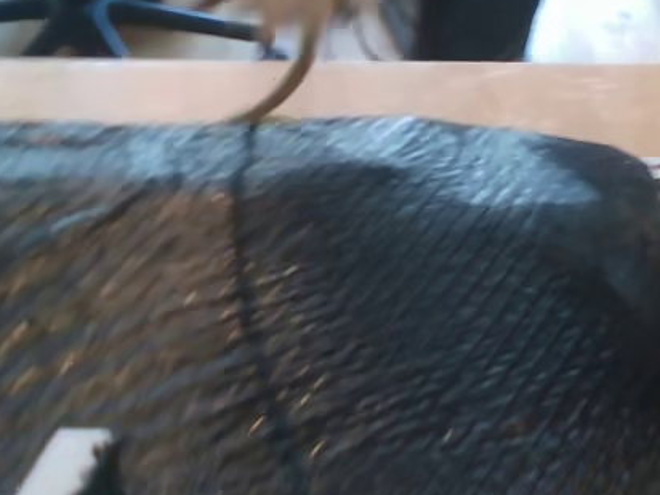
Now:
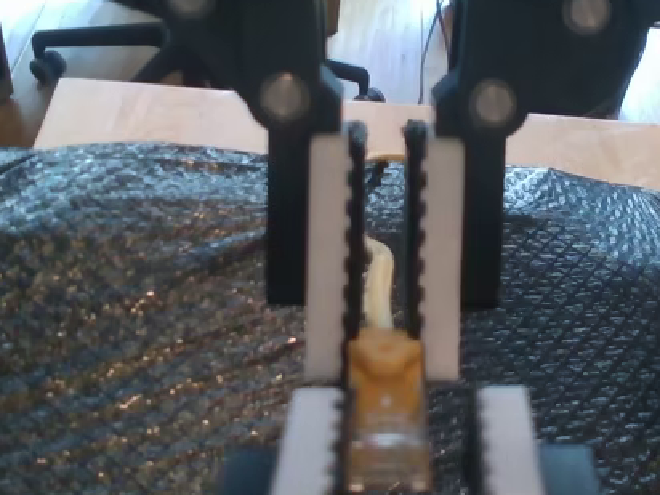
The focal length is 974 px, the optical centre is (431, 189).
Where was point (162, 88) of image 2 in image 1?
[19, 62]
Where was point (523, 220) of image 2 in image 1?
[386, 171]
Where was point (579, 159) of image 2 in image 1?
[456, 105]
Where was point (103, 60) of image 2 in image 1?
out of view
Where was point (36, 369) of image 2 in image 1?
out of view
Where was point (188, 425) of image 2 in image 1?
[35, 412]
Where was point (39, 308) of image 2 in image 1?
out of view
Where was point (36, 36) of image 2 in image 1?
out of view
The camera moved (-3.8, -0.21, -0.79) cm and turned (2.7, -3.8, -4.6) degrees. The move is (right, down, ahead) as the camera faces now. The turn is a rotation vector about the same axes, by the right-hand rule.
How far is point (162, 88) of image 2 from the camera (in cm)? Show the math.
In image 1: (19, 62)
Lens distortion: small
Without the rotation = (19, 62) rotated by (-2.7, 3.8, 4.6) degrees = (104, 82)
Parallax in x = 104 - 162 = -58 px
Pixels from centre = 104 - 431 = -327 px
Depth = (focal length * move right - pixels from centre * move ahead) / parallax = (974 * (-3.8) - (-327) * (-0.79)) / (-58) = (-3701.2 - 258.33) / (-58) = -3959.53 / (-58) = 68.3 cm
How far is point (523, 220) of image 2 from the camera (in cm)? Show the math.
In image 1: (386, 171)
Lens distortion: small
Without the rotation = (386, 171) rotated by (-2.7, 3.8, 4.6) degrees = (450, 216)
Parallax in x = 450 - 523 = -73 px
Pixels from centre = 450 - 431 = 19 px
Depth = (focal length * move right - pixels from centre * move ahead) / parallax = (974 * (-3.8) - 19 * (-0.79)) / (-73) = (-3701.2 - (-15.01)) / (-73) = -3686.19 / (-73) = 50.5 cm
